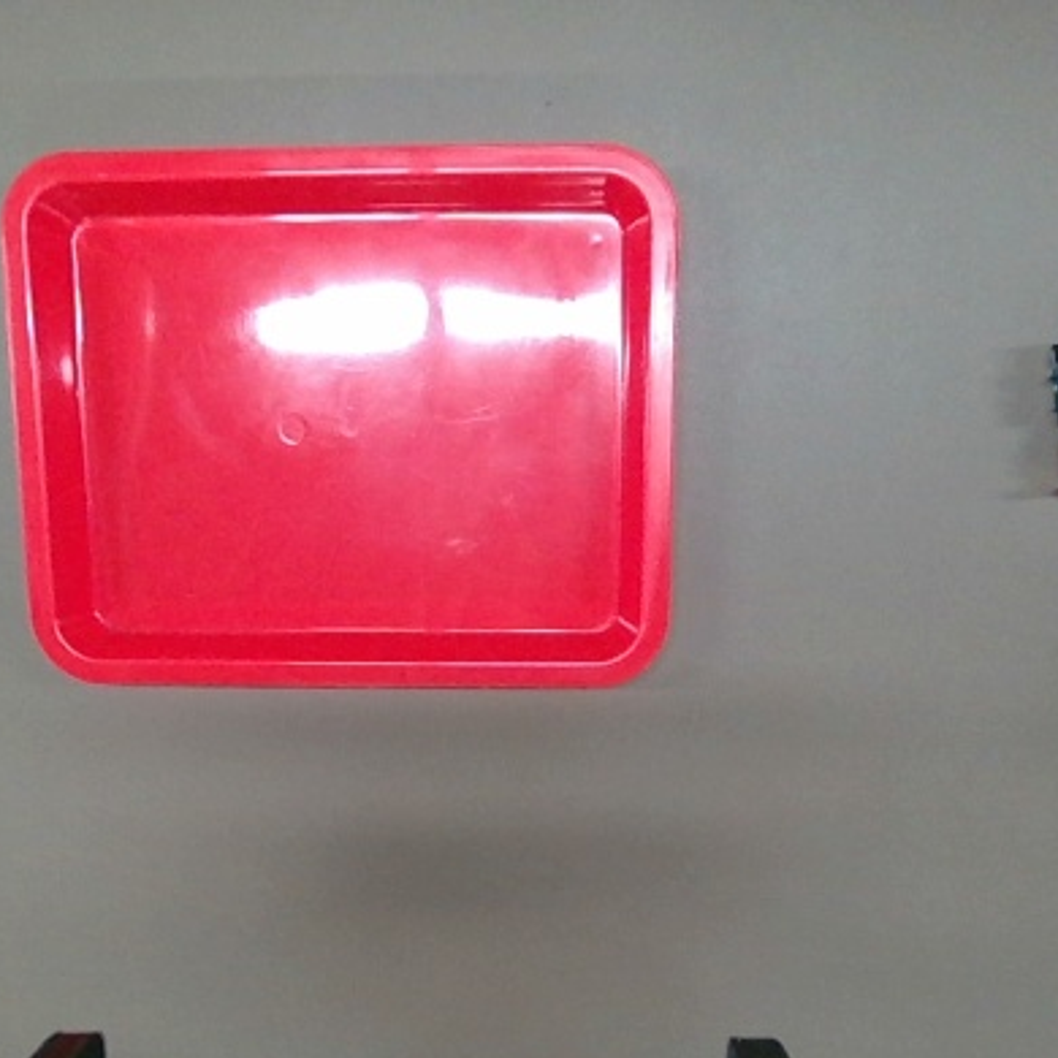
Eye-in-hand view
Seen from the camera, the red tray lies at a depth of 549 millimeters.
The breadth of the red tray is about 330 millimeters.
